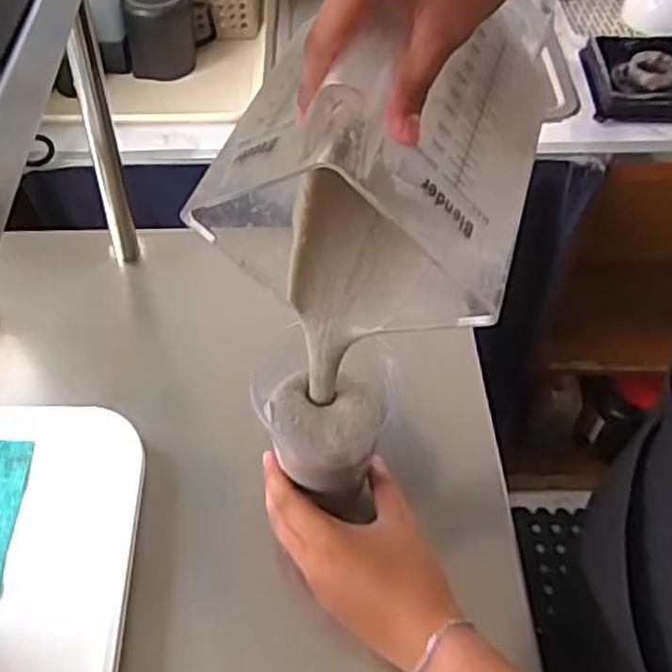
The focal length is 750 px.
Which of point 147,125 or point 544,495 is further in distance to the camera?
point 544,495

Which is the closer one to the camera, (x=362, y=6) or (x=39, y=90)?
(x=362, y=6)

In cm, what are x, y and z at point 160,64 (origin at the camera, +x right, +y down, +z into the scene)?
(-23.7, -36.2, 93.0)

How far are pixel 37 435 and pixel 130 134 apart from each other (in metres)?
0.421

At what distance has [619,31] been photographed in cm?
98.7

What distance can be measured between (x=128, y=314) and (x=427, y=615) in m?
0.376

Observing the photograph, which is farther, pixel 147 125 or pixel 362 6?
pixel 147 125

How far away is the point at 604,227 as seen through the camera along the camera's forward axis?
3.097 feet

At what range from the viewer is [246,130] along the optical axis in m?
0.416

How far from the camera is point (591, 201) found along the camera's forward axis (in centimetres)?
90.3

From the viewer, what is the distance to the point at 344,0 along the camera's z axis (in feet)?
1.027

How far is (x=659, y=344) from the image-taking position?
1215mm

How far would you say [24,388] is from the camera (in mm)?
670

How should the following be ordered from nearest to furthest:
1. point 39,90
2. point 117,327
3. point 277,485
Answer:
point 277,485, point 117,327, point 39,90

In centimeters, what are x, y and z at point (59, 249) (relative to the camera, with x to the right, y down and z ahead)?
(-28.3, -8.9, 72.2)

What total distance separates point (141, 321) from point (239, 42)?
0.464 meters

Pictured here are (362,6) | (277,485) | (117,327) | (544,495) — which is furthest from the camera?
(544,495)

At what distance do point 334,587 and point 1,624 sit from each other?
0.235 m

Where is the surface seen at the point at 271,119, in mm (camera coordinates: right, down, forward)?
(-38, -122, 404)

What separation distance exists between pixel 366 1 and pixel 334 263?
0.628 feet

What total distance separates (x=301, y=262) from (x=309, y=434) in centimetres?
11.1

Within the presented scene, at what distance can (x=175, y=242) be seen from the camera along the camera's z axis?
0.737m

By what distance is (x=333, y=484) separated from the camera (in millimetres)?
535
